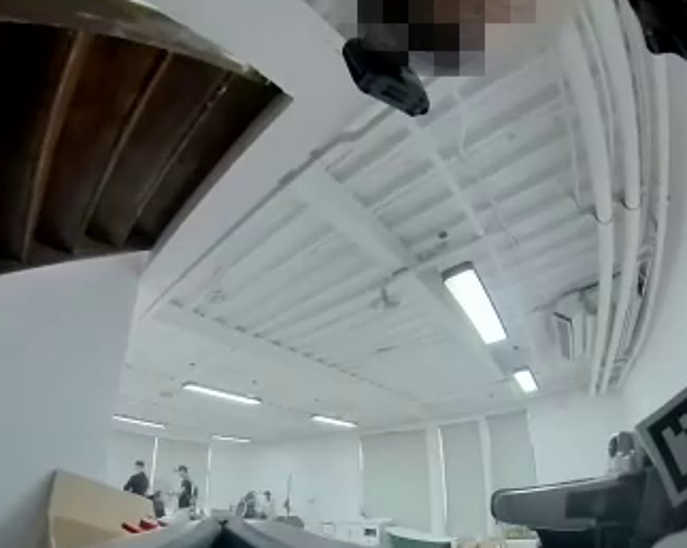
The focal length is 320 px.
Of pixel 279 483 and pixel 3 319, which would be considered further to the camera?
pixel 279 483

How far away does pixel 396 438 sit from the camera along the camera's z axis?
5.536 metres

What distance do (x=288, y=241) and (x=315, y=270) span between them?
36.8 cm

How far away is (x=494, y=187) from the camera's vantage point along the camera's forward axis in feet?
6.380

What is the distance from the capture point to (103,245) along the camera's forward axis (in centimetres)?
148.5

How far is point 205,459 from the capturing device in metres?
4.457

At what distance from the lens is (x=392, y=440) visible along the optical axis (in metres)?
5.541

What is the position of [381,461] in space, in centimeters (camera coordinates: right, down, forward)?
(88.6, 330.6, 538.7)

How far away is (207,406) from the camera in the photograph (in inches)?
156.02

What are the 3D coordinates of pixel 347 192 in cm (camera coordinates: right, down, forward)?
(3.2, -44.1, 184.0)

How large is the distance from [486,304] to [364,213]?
1.016 m

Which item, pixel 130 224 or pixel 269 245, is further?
pixel 269 245

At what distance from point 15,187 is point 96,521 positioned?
1432mm

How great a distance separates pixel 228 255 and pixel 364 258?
93.6cm

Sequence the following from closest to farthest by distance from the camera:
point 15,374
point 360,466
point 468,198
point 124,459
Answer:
point 15,374 < point 468,198 < point 124,459 < point 360,466

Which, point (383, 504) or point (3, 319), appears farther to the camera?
point (383, 504)

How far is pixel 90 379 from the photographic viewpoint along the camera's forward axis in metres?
1.189

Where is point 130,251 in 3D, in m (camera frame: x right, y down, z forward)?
(-1.204, -0.192, 1.633)

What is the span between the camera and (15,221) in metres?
0.892

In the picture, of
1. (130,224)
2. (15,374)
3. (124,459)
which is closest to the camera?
(15,374)

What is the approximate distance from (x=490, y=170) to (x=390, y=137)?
0.593m

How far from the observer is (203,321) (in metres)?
2.676

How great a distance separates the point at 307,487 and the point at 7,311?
5.698 meters
